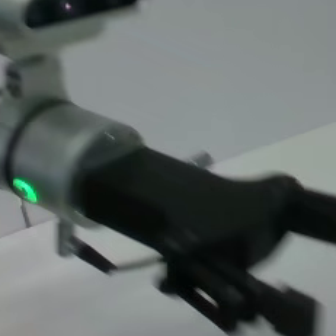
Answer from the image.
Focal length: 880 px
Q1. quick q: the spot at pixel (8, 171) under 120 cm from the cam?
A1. Yes

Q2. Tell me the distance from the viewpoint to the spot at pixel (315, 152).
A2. Around 91.7 cm

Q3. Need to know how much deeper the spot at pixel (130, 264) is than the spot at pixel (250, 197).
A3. Around 28.1 cm

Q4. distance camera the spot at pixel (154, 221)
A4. Around 42.6 cm

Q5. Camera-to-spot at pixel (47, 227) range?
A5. Around 89.2 cm

